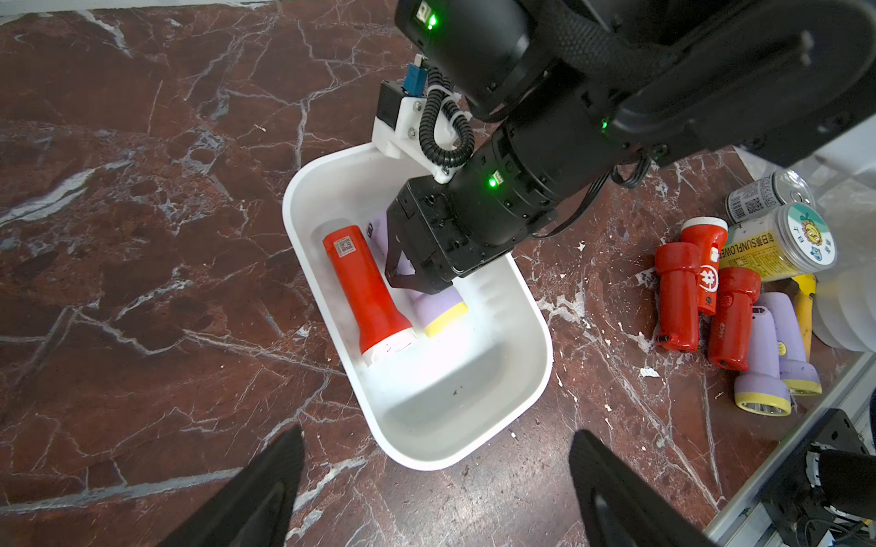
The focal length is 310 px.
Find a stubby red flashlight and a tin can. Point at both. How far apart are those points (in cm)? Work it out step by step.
Stubby red flashlight: at (676, 260), depth ≈ 37.8 cm
Tin can: at (783, 244), depth ≈ 37.4 cm
Offset in the image plane ≈ 12.9 cm
Depth offset = 37.8 − 37.4 = 0.4 cm
Total distance = √(offset in the image plane² + depth offset²) = √(12.9² + 0.4²) = 12.9 cm
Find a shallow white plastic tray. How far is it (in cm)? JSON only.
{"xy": [442, 395], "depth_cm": 29.2}
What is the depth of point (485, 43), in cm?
12.3
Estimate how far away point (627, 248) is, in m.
0.408
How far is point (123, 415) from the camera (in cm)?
22.8
